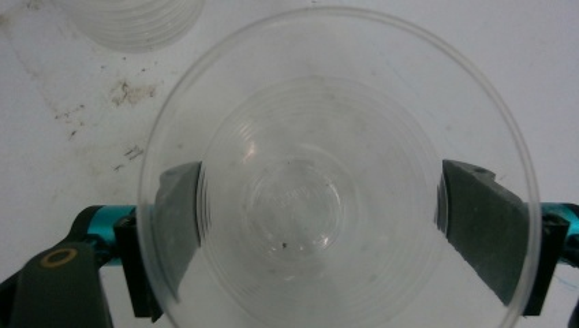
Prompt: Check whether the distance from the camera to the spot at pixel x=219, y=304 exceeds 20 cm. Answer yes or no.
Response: no

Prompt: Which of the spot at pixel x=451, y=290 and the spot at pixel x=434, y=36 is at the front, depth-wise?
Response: It's the spot at pixel x=451, y=290.

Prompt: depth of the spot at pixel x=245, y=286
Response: Its depth is about 13.2 cm.

